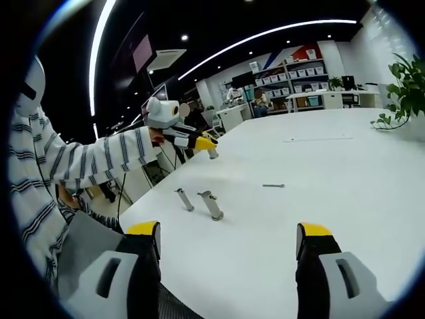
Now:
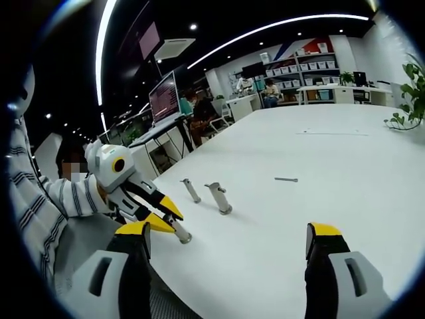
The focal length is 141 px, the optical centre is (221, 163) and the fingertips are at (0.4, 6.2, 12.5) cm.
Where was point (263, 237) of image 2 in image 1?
[253, 240]
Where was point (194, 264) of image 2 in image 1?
[189, 268]
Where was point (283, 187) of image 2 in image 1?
[272, 193]
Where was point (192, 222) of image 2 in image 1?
[186, 229]
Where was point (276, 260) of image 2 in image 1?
[267, 261]
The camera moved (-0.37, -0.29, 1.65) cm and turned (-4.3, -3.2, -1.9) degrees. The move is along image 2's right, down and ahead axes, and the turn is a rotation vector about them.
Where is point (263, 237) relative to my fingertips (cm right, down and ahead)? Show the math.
In image 1: (253, 240)
Lens distortion: too large to triangulate
Depth ≈ 18.6 cm
Right of the camera ≈ 6.3 cm
Down from the camera ≈ 11.3 cm
From the fingertips = (right, down, depth) − fingertips = (6.3, 11.3, 18.6) − (0.4, 6.2, 12.5) = (5.9, 5.1, 6.1) cm
Between the fingers? no
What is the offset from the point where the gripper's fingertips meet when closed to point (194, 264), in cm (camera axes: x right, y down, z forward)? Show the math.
In image 1: (189, 268)
Lens distortion: too large to triangulate
Depth ≈ 17.7 cm
Right of the camera ≈ -4.3 cm
Down from the camera ≈ 15.9 cm
From the fingertips = (right, down, depth) − fingertips = (-4.3, 15.9, 17.7) − (0.4, 6.2, 12.5) = (-4.7, 9.7, 5.2) cm
Between the fingers? no
